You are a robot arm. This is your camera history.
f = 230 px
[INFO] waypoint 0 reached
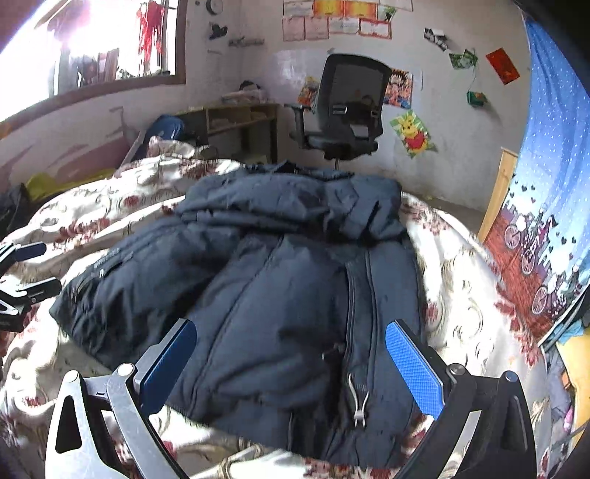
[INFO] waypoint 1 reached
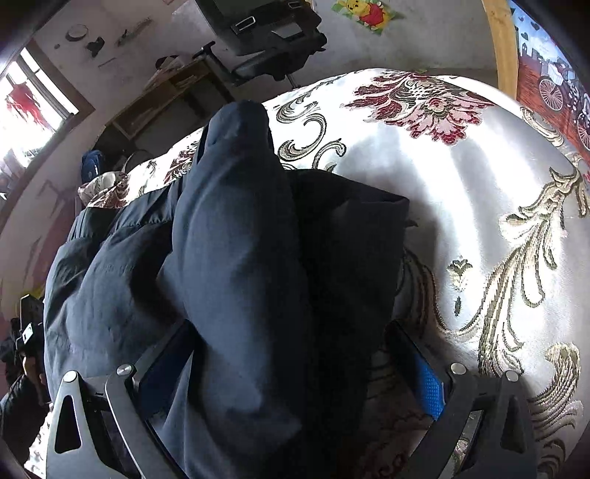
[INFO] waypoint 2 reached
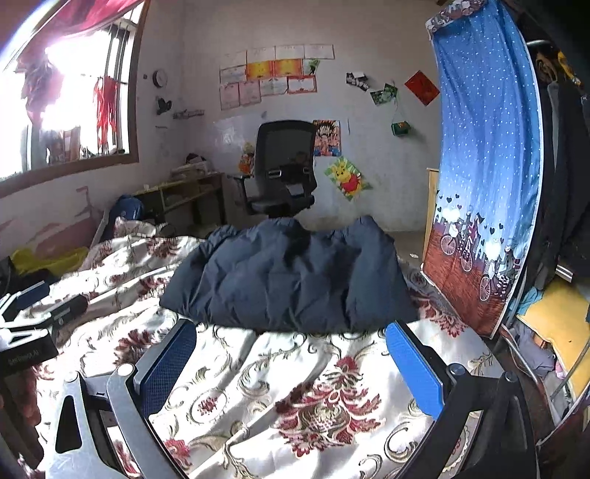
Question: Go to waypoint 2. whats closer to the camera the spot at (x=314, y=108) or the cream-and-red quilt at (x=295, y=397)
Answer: the cream-and-red quilt at (x=295, y=397)

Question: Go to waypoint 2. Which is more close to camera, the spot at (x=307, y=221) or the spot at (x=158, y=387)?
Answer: the spot at (x=158, y=387)

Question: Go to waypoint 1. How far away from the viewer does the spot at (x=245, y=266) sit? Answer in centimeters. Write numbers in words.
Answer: seven centimetres

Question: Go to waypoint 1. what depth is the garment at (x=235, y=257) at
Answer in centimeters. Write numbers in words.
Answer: seven centimetres

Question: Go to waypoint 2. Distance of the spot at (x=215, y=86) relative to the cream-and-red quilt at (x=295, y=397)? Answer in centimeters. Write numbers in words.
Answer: two hundred fifty-one centimetres

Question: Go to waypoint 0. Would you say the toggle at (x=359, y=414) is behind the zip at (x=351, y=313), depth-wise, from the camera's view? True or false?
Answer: false

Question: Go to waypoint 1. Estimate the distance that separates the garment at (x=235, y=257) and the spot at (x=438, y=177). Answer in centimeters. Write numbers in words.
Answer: eleven centimetres

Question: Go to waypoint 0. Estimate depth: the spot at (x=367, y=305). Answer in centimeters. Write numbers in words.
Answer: twenty-eight centimetres

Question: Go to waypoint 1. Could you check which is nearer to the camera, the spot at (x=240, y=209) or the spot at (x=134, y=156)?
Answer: the spot at (x=240, y=209)

